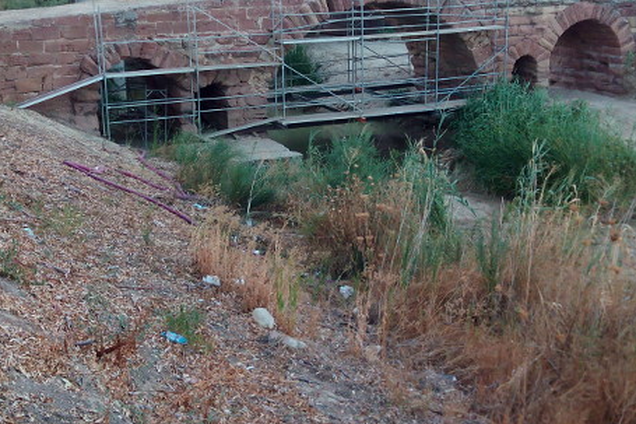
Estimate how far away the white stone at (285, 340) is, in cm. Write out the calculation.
Edge pixels: (268, 333), (305, 348)
Actual size ≈ 22.7 cm
Apparent size = √((305 − 268)² + (348 − 333)²) = 40 px
Focal length ≈ 820 px
Distance = focal length × actual size ÷ apparent size = 820 × 22.7 ÷ 40 = 465.4 cm
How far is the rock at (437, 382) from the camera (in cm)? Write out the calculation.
Edge pixels: (422, 376), (457, 386)
Actual size ≈ 20.0 cm
Apparent size = √((457 − 422)² + (386 − 376)²) = 36 px
Distance = focal length × actual size ÷ apparent size = 820 × 20.0 ÷ 36 = 455.6 cm
